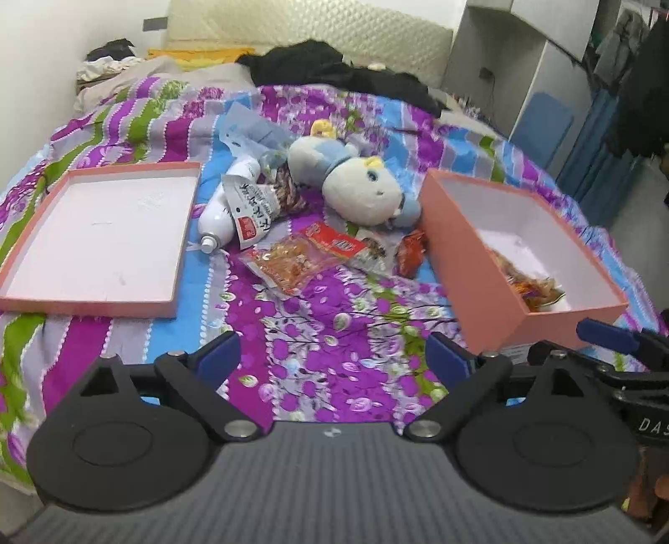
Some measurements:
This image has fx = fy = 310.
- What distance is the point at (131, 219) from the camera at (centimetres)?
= 44.2
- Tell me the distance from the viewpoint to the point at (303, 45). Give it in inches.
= 40.5
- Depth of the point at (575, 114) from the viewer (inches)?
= 64.5
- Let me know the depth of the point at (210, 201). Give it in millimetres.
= 444
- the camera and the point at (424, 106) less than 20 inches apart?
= No
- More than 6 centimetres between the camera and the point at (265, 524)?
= No
